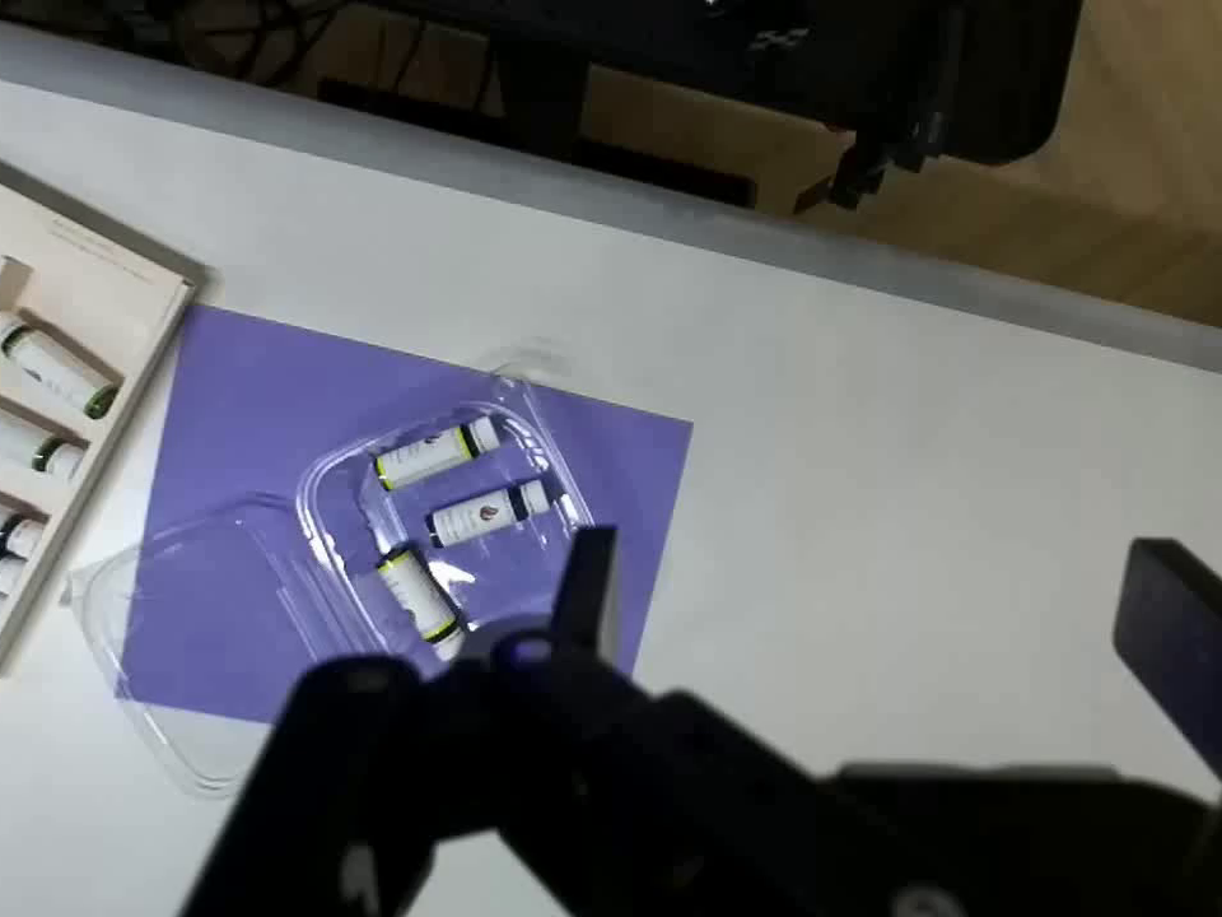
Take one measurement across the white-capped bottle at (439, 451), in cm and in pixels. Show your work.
Actual size: about 7.9 cm
Endpoints: (376, 476), (494, 430)
Apparent size = sqrt((494 - 376)^2 + (476 - 430)^2) = 127 px
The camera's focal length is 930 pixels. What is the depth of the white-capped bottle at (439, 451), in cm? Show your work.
Distance = focal length * actual size / apparent size = 930 * 7.9 / 127 = 57.9 cm
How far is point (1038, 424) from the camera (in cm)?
69.3
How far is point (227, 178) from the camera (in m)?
0.58
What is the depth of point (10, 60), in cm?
55.3
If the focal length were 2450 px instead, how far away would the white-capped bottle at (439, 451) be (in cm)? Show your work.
Distance = focal length * actual size / apparent size = 2450 * 7.9 / 127 = 152.4 cm
